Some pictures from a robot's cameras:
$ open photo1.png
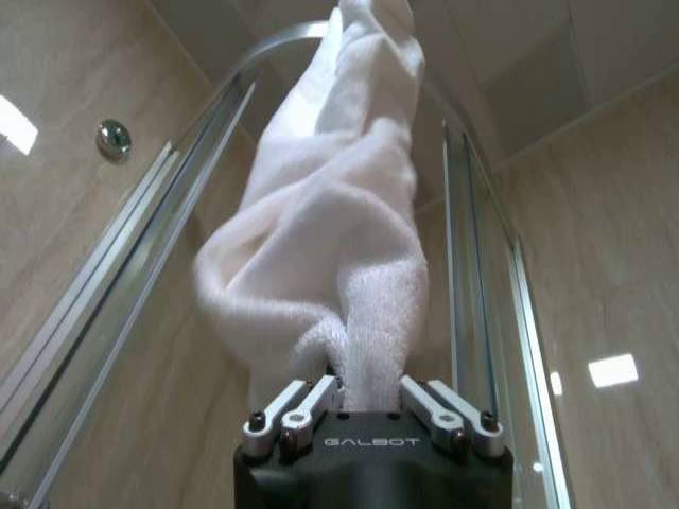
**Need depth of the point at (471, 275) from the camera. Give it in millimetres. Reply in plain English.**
The photo places the point at (471, 275) at a depth of 657 millimeters.

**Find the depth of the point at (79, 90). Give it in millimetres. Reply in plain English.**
The z-distance from the camera to the point at (79, 90) is 1000 millimeters.

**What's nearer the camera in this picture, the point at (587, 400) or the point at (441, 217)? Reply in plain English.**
Checking the point at (587, 400) against the point at (441, 217), the one with less depth is the point at (587, 400).

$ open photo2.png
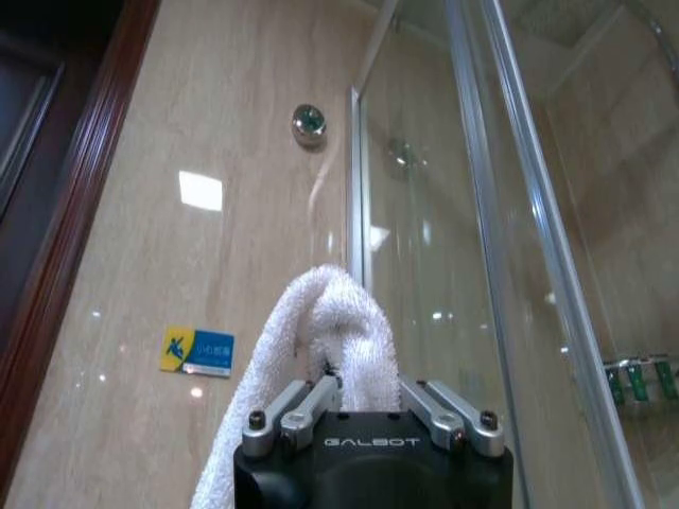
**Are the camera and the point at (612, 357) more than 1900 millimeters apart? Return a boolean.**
False

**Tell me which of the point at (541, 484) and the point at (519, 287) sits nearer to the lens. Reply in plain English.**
Depth-wise, of the point at (541, 484) and the point at (519, 287), the nearer is the point at (541, 484).

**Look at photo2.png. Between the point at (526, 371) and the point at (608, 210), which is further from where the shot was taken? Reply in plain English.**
Comparing the point at (608, 210) with the point at (526, 371), the object at greater depth is the point at (608, 210).

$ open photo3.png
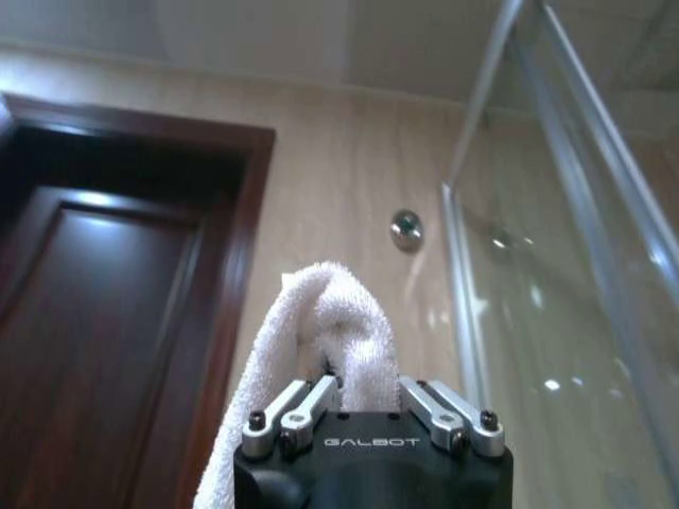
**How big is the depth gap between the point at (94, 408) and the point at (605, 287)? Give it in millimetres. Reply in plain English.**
The additional distance from the camera to the point at (94, 408), beyond the point at (605, 287), is 341 millimeters.

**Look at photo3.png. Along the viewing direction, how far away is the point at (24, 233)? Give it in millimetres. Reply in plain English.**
The photo places the point at (24, 233) at a depth of 951 millimeters.

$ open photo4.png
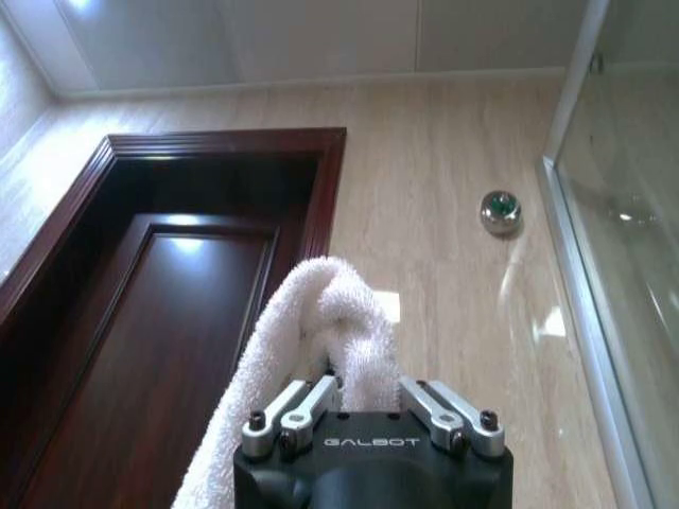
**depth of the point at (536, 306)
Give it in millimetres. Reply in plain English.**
Looking through the camera, the point at (536, 306) is about 679 millimeters away.

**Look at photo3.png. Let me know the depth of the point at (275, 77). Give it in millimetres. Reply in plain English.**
In camera coordinates, the point at (275, 77) has a depth of 1206 millimeters.

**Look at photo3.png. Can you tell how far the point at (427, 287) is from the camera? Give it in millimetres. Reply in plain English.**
Along the camera's viewing axis, the point at (427, 287) is 879 millimeters out.

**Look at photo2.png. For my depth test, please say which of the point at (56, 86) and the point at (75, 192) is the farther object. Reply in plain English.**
Between the point at (56, 86) and the point at (75, 192), the more distant from the lens is the point at (56, 86).

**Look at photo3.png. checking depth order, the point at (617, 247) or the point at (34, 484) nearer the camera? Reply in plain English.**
Of the point at (617, 247) and the point at (34, 484), the lower depth value goes to the point at (617, 247).

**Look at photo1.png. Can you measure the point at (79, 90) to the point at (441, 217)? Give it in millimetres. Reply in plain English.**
The direct distance between the point at (79, 90) and the point at (441, 217) works out to 1280 millimeters.

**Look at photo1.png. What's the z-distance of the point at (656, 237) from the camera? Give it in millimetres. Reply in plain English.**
The distance from the camera to the point at (656, 237) comes out to 848 millimeters.

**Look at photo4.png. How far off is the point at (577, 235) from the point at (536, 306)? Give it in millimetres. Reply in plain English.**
Measured in 3D, the distance from the point at (536, 306) to the point at (577, 235) is 155 millimeters.

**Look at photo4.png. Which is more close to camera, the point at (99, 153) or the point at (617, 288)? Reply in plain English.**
Between the point at (99, 153) and the point at (617, 288), the one that comes first in depth is the point at (617, 288).

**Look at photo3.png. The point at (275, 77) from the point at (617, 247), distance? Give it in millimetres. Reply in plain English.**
Taking depth into account, the point at (275, 77) and the point at (617, 247) are 1077 millimeters apart.

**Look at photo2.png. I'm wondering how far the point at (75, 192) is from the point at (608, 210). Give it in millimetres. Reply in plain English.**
The vector from the point at (608, 210) to the point at (75, 192) has a length of 1409 millimeters.

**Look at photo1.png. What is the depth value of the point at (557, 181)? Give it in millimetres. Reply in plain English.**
The point at (557, 181) sits 1138 millimeters from the camera.

